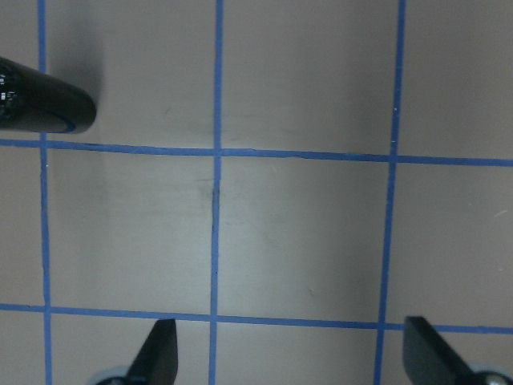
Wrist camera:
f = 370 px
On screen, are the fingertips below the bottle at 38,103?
Yes.

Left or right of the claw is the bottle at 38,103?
left

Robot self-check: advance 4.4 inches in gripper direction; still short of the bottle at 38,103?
Yes.

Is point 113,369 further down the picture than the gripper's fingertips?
Yes.

